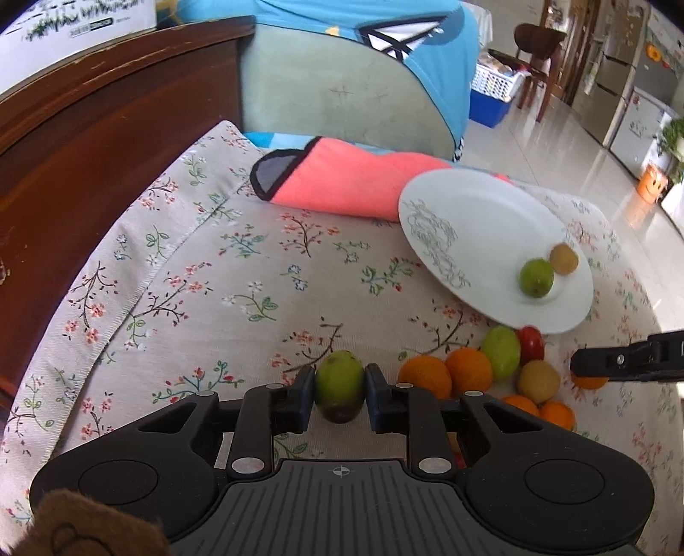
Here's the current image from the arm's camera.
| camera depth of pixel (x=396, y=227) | 27.5 centimetres. |
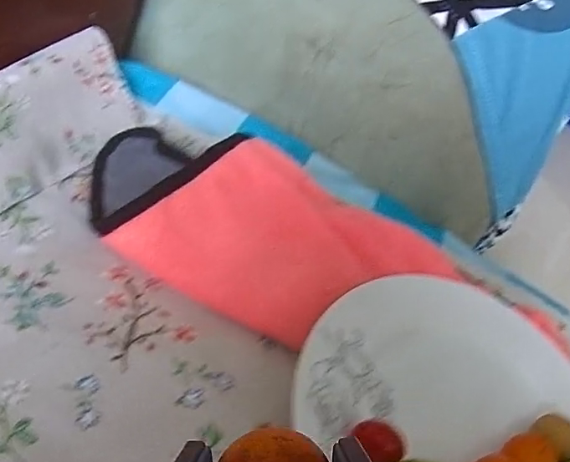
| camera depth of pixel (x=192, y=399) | 26.2 centimetres. |
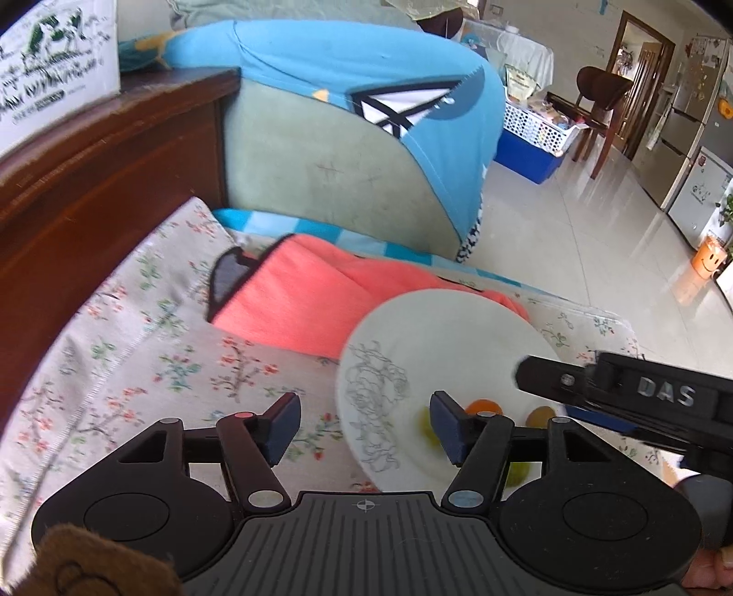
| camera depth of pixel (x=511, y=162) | 149.2 centimetres. |
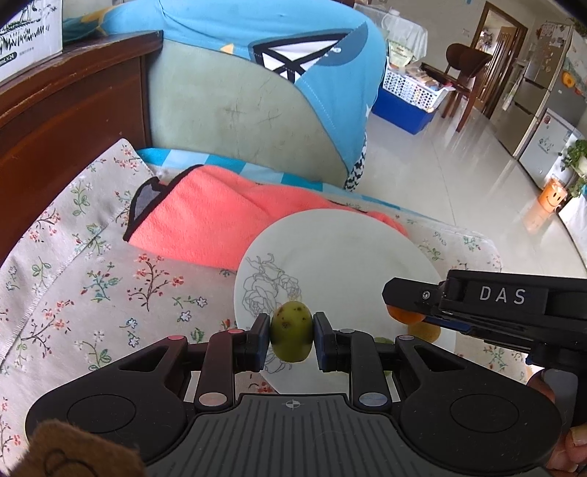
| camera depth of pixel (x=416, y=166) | 119.2 centimetres. |
